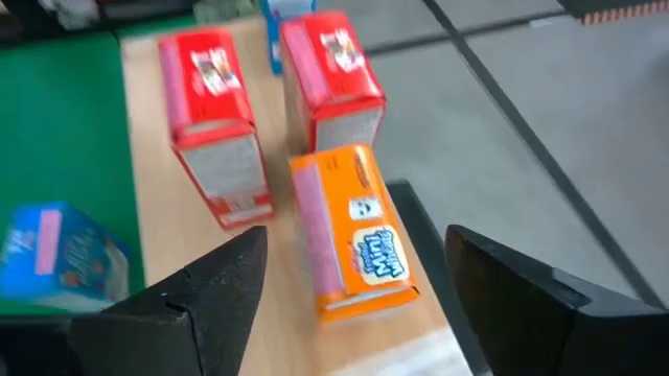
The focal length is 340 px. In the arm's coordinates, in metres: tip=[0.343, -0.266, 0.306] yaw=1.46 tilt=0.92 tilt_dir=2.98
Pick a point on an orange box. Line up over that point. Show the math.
Orange box: at (353, 235)
Where the gripper would land: (354, 266)
Offset right in the image ≈ 0.000 m
Offset up in the image ≈ 0.012 m
Image right, in the arm's axes = (cos(yaw), sin(yaw)) = (cos(1.46), sin(1.46)) = (0.111, 0.994)
Image up, in the arm's axes = (-sin(yaw), cos(yaw)) = (-0.994, 0.111)
Move = offset right × image right + offset up × image up = 0.000 × (0.111, 0.994) + 0.012 × (-0.994, 0.111) = (-0.012, 0.001) m
New position = tip + move = (0.343, -0.266) + (-0.012, 0.001) = (0.331, -0.265) m
Length of the move = √((-0.012)² + 0.001²) = 0.012 m
Lined up before the move (within 0.02 m)? 0.012 < 0.02, so yes
